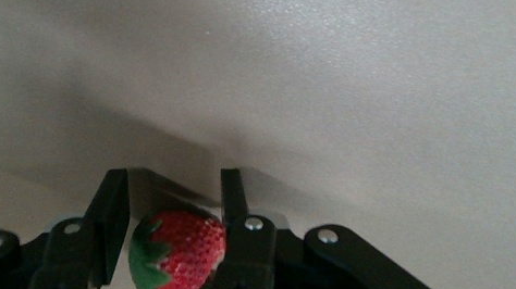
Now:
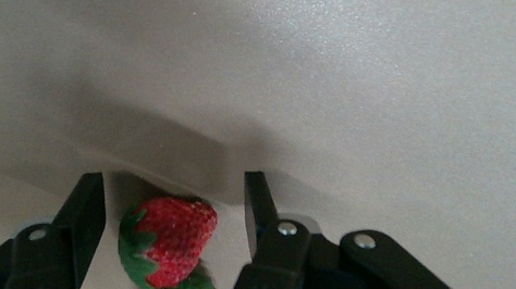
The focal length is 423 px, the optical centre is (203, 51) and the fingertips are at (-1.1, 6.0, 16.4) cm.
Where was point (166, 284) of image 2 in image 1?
out of view
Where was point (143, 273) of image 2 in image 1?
[153, 284]
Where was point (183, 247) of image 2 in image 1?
[195, 261]
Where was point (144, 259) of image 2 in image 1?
[157, 269]
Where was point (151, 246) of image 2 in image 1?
[165, 257]
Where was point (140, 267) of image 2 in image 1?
[152, 278]
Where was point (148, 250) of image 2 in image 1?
[162, 261]
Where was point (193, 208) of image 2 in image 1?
[206, 224]
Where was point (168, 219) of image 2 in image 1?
[183, 232]
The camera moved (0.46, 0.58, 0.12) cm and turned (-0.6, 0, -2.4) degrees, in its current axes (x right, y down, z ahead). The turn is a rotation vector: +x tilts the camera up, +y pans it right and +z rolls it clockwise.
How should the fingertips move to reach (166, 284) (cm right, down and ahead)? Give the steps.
In image 1: out of view, so can't triangulate
Estimated depth ≈ 15.3 cm
Right of the camera = (x − centre x) × depth ÷ focal length = (166 − 203) × 15.3 ÷ 423 = -1.3 cm
Down from the camera = (y − centre y) × depth ÷ focal length = (284 − 51) × 15.3 ÷ 423 = 8.4 cm
From the fingertips = (right, down, depth) − fingertips = (-1.3, 8.4, 15.3) − (-1.1, 6.0, 16.4) = (-0.2, 2.4, -1.1) cm
Would the fingertips close on that exact spot? no
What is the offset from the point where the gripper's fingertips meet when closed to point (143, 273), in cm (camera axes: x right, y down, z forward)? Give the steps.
In image 1: (153, 284)
Lens distortion: small
With the camera's turn undone = (153, 284) rotated by (0.6, 0, 2.4) degrees = (144, 276)
Disparity in y = 276 − 273 = 3 px, too small to triangulate
Estimated depth ≈ 15.1 cm
Right of the camera = (x − centre x) × depth ÷ focal length = (143 − 203) × 15.1 ÷ 423 = -2.1 cm
Down from the camera = (y − centre y) × depth ÷ focal length = (273 − 51) × 15.1 ÷ 423 = 7.9 cm
From the fingertips = (right, down, depth) − fingertips = (-2.1, 7.9, 15.1) − (-1.1, 6.0, 16.4) = (-1.0, 1.9, -1.3) cm
Would the fingertips close on that exact spot? no
